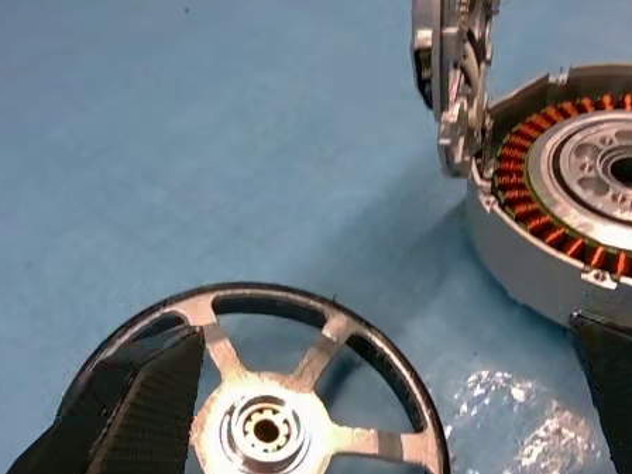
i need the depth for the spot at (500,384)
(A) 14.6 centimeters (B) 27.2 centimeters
A
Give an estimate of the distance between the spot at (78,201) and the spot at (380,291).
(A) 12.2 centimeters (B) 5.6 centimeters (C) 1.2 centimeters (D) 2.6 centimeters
A
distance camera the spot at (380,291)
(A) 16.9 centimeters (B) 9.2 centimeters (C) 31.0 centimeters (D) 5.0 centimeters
A
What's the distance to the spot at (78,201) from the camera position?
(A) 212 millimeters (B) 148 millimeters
A
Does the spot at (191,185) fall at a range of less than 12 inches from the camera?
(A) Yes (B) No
A
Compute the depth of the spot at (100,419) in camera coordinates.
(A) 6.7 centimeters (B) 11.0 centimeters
A
